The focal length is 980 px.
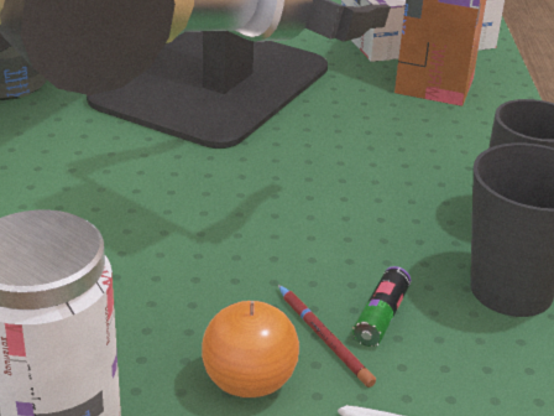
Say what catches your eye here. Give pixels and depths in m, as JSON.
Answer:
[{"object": "pen", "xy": [329, 338], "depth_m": 0.672}, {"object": "battery", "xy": [381, 307], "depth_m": 0.681}, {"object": "jar", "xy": [43, 349], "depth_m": 0.497}]

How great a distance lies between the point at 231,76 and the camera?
960mm

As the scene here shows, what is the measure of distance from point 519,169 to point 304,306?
0.624 feet

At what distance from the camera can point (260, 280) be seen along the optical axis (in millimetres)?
734

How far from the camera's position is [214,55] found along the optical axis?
94.0cm

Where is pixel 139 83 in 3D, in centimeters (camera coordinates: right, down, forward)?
(-13.6, -12.2, 96.8)

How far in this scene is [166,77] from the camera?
3.223ft

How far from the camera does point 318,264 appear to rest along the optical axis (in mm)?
754

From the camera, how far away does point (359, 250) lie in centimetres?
77.0

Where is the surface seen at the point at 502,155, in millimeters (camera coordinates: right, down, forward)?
(166, -39, 713)

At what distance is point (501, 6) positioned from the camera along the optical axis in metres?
1.072

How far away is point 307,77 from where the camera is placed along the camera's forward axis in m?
0.997
